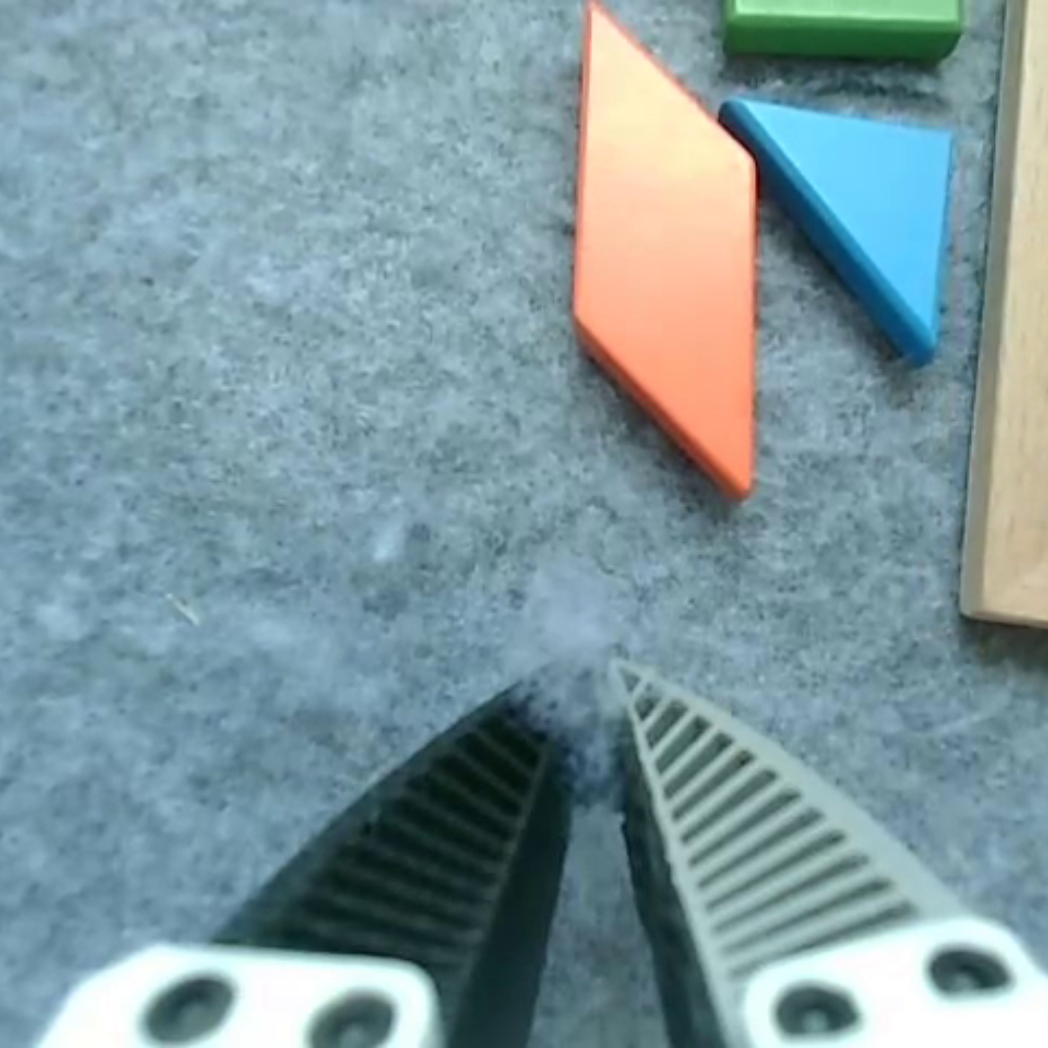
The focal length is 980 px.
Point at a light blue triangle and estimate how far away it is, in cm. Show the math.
Pixel: (863, 184)
Edge pixels: (815, 241), (946, 131)
Apparent size = √((946 − 815)² + (241 − 131)²) = 171 px
True size ≈ 2.4 cm
Distance from the camera = focal length × true size / apparent size = 980 × 2.4 / 171 = 13.8 cm
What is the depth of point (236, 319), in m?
0.142
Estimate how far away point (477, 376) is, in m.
0.142
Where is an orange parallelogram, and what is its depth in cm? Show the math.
Pixel: (664, 230)
Edge pixels: (577, 251), (754, 251)
Apparent size = 754 − 577 = 177 px
True size ≈ 2.4 cm
Distance from the camera = focal length × true size / apparent size = 980 × 2.4 / 177 = 13.3 cm
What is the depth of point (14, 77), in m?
0.145
